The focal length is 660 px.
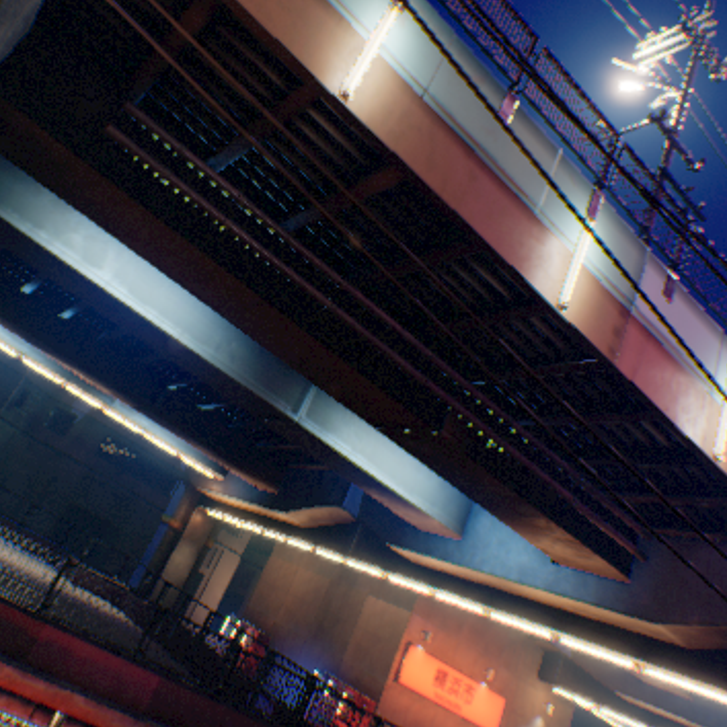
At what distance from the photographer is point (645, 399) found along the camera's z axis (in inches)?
496

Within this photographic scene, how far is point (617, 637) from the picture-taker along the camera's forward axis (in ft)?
61.8

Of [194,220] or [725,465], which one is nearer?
[194,220]

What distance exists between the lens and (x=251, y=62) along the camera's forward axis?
8.77 metres

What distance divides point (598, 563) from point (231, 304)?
451 inches

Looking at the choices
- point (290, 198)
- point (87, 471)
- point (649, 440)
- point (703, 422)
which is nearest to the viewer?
point (290, 198)

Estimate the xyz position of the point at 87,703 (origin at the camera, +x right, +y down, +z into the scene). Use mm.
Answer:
(-5865, 7042, 14109)

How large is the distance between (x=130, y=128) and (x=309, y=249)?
149 inches

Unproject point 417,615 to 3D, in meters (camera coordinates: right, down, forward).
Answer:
(2.13, 10.81, 31.03)

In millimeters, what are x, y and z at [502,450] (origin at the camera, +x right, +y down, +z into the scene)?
(2932, 1806, 15317)

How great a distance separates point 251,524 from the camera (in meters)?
34.4

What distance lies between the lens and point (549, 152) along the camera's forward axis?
11.2 meters

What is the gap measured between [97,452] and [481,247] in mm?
42062

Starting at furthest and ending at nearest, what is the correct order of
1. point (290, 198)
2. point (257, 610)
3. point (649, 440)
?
point (257, 610) > point (649, 440) > point (290, 198)

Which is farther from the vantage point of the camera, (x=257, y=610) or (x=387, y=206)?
(x=257, y=610)

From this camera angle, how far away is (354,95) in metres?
8.69

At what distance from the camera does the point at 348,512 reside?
2784cm

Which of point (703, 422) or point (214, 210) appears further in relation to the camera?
point (703, 422)

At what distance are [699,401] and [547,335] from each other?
347 centimetres

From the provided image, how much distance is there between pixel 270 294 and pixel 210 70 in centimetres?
407

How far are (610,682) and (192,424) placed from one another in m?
21.0

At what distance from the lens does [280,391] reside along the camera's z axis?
18.1 meters

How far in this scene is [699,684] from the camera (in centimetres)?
1750
